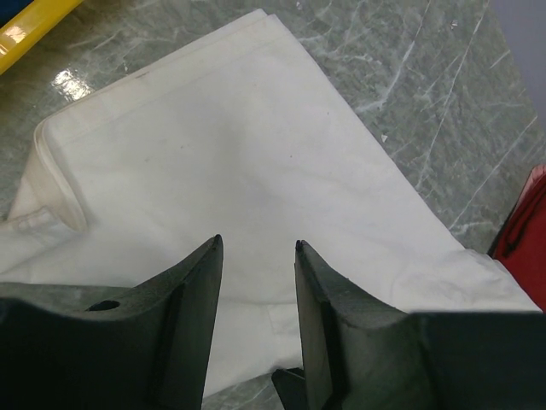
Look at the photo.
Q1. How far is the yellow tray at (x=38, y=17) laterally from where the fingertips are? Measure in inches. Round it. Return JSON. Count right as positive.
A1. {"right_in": -5}

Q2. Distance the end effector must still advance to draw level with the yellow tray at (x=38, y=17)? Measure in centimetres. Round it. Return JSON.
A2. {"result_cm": 11}

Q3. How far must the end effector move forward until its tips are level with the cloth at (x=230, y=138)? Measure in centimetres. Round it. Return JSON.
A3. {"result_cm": 16}

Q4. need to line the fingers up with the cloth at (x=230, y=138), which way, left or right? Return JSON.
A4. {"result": "left"}

